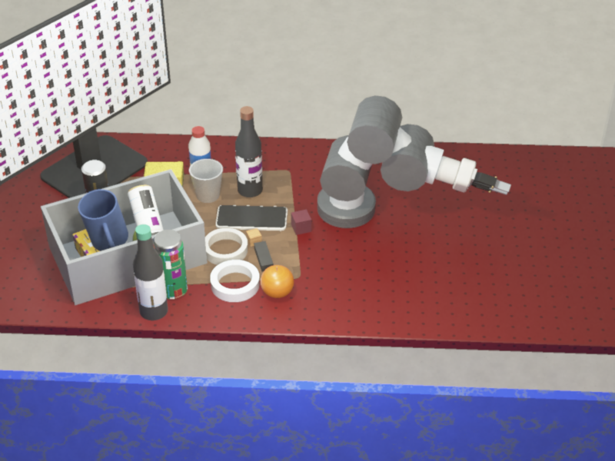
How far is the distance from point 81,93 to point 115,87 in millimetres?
104

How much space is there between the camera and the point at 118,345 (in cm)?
340.3

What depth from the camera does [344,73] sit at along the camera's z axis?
4.485m

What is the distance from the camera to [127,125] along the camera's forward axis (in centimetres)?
422.5

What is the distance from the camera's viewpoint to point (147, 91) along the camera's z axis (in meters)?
2.713

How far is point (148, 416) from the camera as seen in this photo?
2.096 meters

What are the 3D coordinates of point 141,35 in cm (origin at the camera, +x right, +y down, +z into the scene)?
(-38.7, -45.5, 260.9)

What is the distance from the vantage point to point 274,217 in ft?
8.411

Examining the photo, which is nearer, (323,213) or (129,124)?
(323,213)

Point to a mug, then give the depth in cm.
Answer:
[103,220], 232.9 cm

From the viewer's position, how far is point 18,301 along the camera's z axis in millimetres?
2375

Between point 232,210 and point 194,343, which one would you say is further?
point 194,343

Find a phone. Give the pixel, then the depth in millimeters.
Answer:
(251, 217), 2561 millimeters

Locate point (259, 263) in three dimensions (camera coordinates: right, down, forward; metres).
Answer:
(-0.105, 0.072, 2.453)

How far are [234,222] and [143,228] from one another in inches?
14.98

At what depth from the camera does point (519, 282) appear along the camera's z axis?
2.421 metres

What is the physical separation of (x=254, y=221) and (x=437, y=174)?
0.431 meters

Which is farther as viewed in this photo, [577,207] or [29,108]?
[577,207]

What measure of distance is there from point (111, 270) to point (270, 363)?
3.582ft
